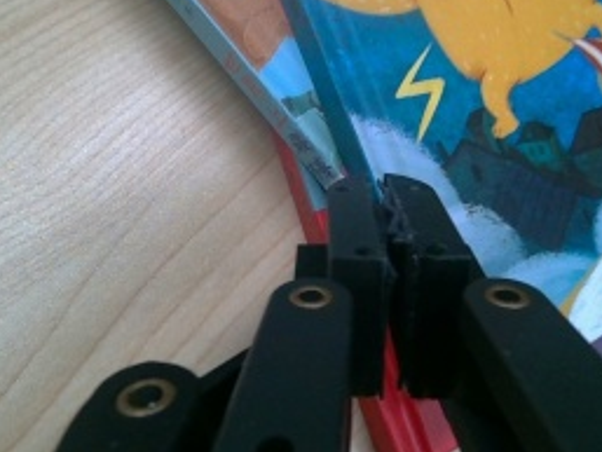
How far is the red book near (404, 432) to the spot at (265, 165)? Report lengths in centimetres. Answer in a sentence. The distance separating the red book near (404, 432) and the spot at (265, 165) is roughly 7.8 cm.
If I'm looking through this camera, how far away is the red book near (404, 432)? Report lengths in centimetres. Answer in a sentence. The red book near (404, 432) is at a depth of 12.7 cm.
Estimate how far from the lens the spot at (432, 12) is. Report lengths in centimetres. Answer in a sentence. The camera sees the spot at (432, 12) at a depth of 13.6 cm.
Calculate the distance from the spot at (94, 50) to the spot at (558, 195). Report lengths in centimetres. Answer in a sentence. From the spot at (94, 50) to the spot at (558, 195) it is 13.1 cm.
Could you estimate how much farther the spot at (265, 165) is from the camera than the spot at (240, 448)? Report lengths in centimetres. Answer in a sentence. In this image, the spot at (265, 165) is behind the spot at (240, 448) by roughly 9.0 cm.
does the camera sit more than 16 cm from the spot at (94, 50) nope
I'd like the distance from the camera to the spot at (558, 195). Report lengths in centimetres. Answer in a sentence. From where the picture was taken, the spot at (558, 195) is about 14.0 cm away.
